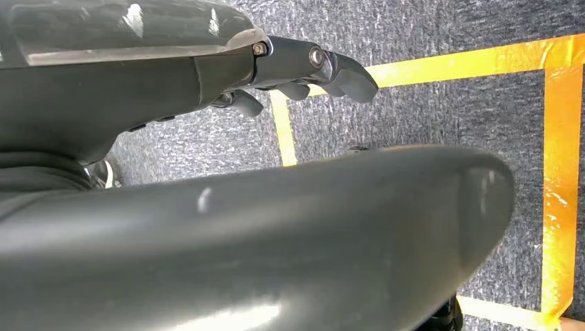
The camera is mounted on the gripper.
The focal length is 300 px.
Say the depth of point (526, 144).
50.8 cm or so.
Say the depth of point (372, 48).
58.8 cm or so.
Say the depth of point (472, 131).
54.4 cm or so.
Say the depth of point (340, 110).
66.8 cm or so.
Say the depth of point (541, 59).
46.2 cm or so.
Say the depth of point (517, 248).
56.9 cm or so.
